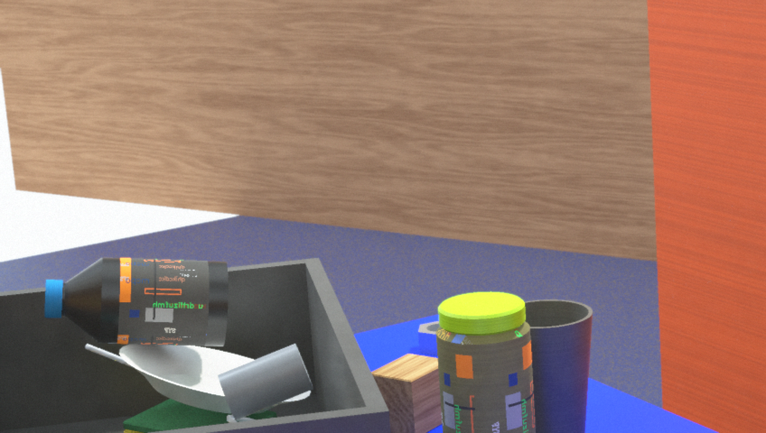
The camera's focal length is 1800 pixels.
The scene depth at the cylinder at (x=265, y=382) is 4 ft.
The depth of the block at (x=411, y=393) is 5 ft.
The depth gap between the point at (x=231, y=346) and the farther point at (x=300, y=200) is 15 ft.
The bottle at (x=145, y=301) appears at a camera distance of 5 ft.
Of the jar at (x=485, y=364) and the point at (x=601, y=373), the one with the larger depth is the point at (x=601, y=373).
The range offset of the point at (x=638, y=27) beyond the point at (x=111, y=392) is 12 ft.
The photo places the point at (x=70, y=408) at a depth of 5 ft.
